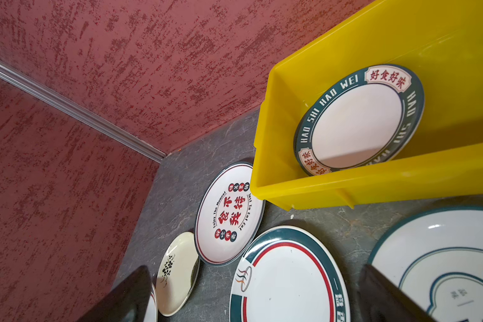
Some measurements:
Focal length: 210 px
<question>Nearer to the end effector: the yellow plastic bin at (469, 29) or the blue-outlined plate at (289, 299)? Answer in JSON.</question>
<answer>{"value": "blue-outlined plate"}</answer>
